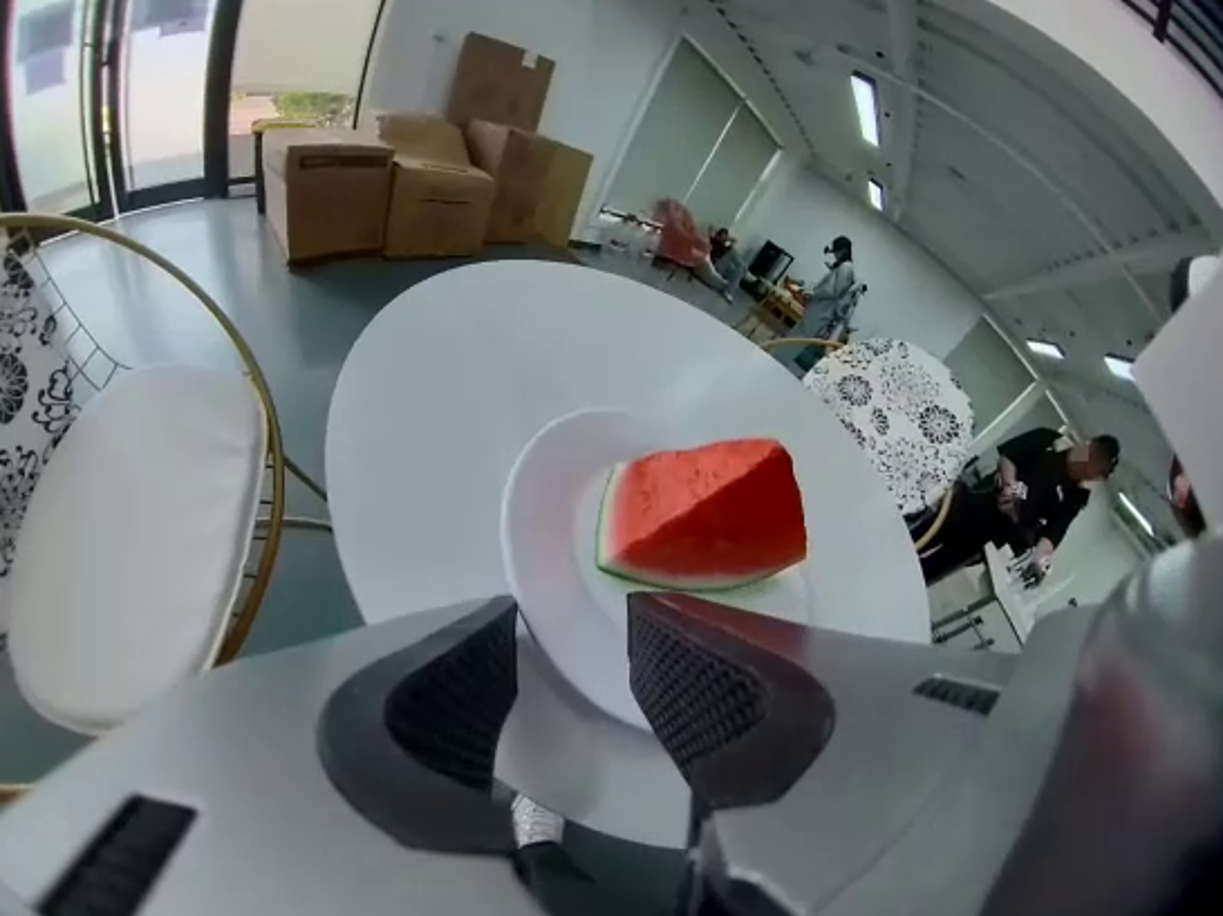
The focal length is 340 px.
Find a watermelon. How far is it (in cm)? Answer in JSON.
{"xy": [706, 516], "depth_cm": 12.7}
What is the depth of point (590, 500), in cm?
16.5
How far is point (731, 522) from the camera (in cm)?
12.8
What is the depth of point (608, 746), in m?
0.085
